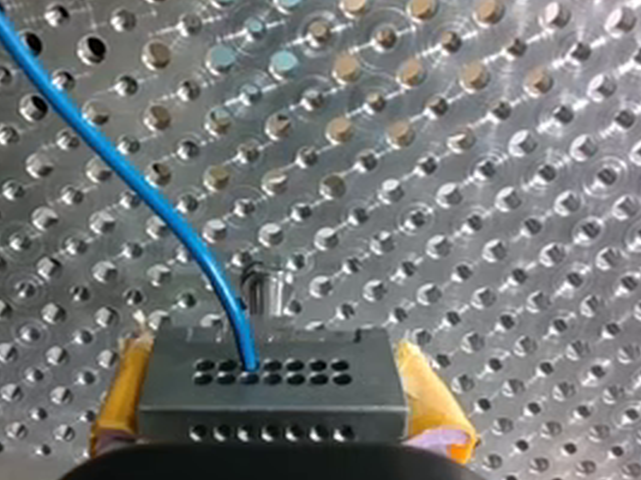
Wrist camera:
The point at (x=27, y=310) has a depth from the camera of 0.270 m.
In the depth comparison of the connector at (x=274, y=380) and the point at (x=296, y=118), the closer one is the connector at (x=274, y=380).
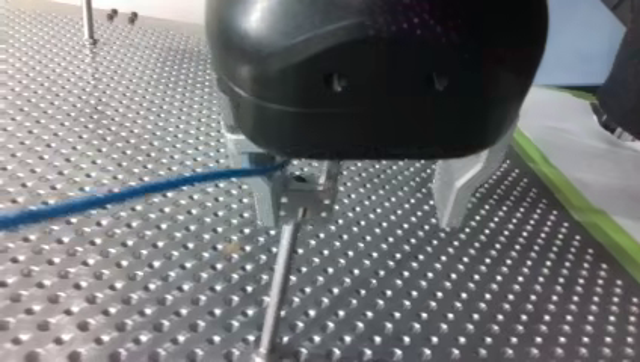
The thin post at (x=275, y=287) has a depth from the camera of 0.231 m.
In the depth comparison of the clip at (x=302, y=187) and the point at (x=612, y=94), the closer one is the clip at (x=302, y=187).
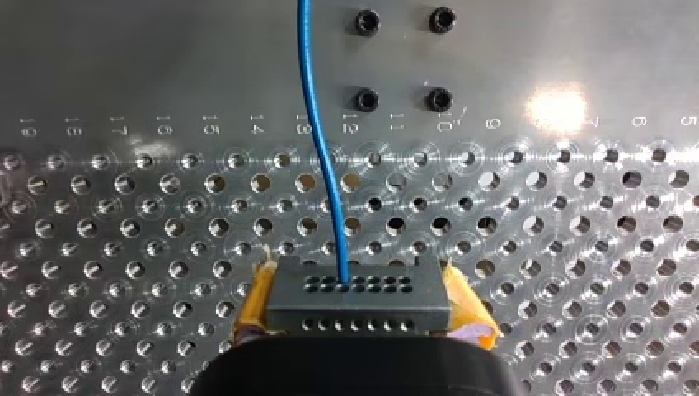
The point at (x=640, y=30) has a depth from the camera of 0.199 m.
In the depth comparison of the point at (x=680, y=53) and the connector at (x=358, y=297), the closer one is the connector at (x=358, y=297).
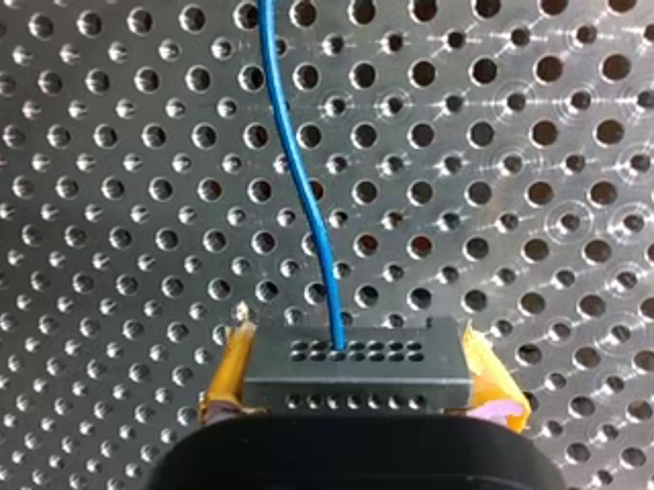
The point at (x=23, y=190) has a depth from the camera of 0.258 m.
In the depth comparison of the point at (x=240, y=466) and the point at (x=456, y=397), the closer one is the point at (x=240, y=466).
